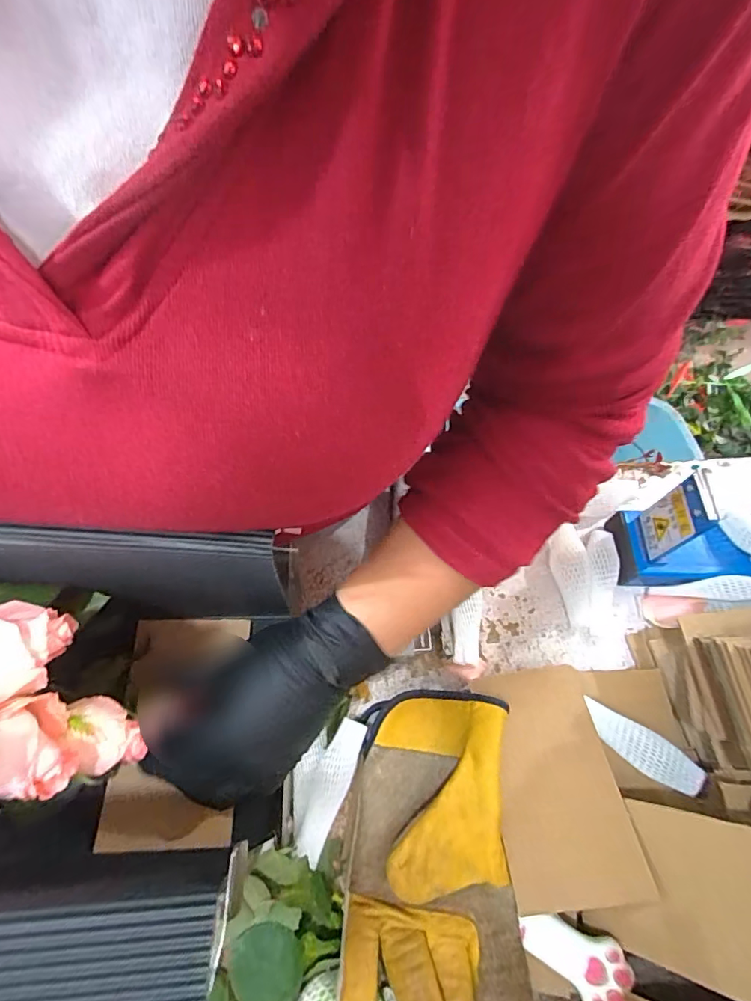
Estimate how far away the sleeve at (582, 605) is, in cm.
41.6
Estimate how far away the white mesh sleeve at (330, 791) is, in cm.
33.0
